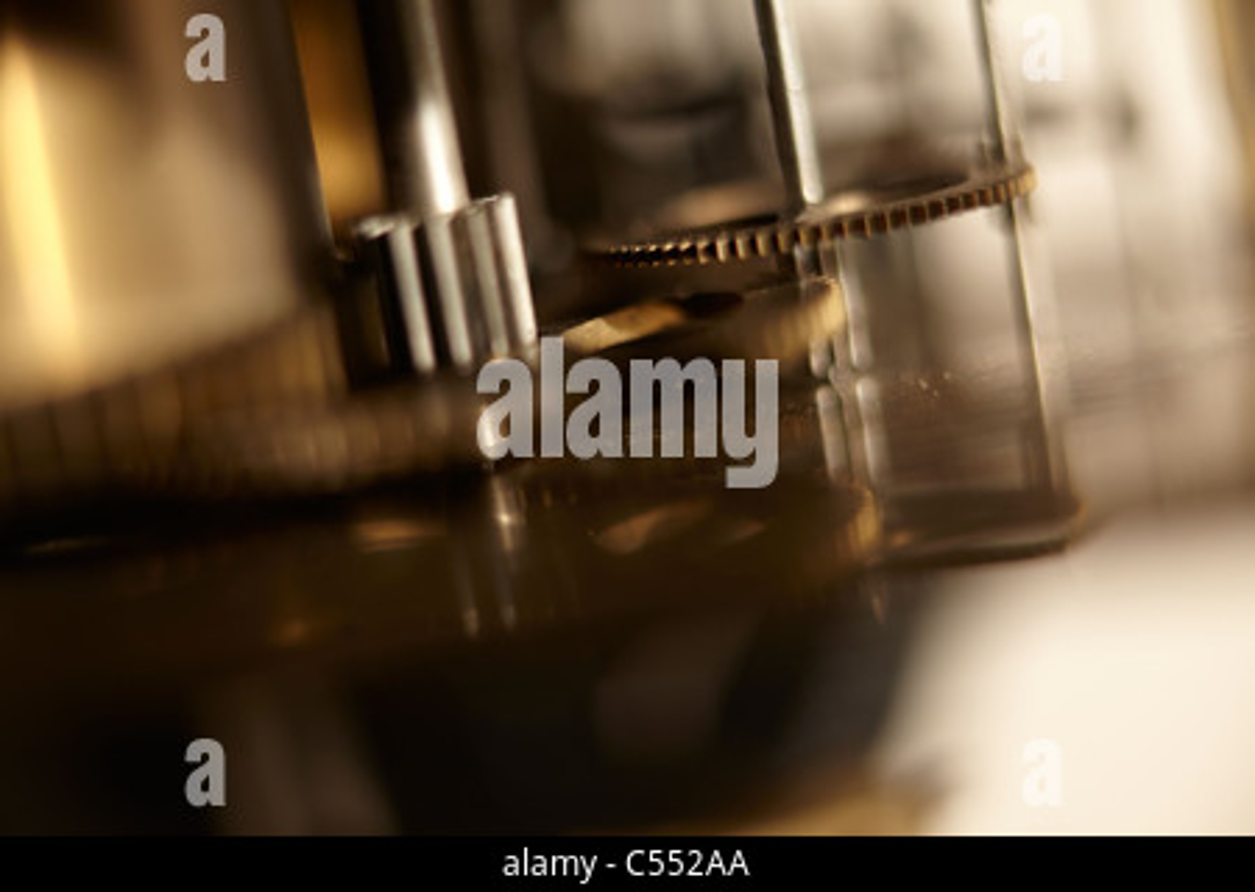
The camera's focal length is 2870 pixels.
> What's farther from the viewpoint: the brass gear at <829, 221> or the spot at pixel <888, 759>?
brass gear at <829, 221>
> Please tell me the depth of the spot at pixel <132, 734> as seen from the camera. Report lengths in m.
0.097
> Guess how far the spot at pixel <617, 26> is from the lens. Report lengths in m.
0.154
> distance camera the spot at pixel <400, 324>
Report lengths in m.
0.121
> How far does the brass gear at <829, 221> sit from the spot at pixel <132, 734> in m?
0.037
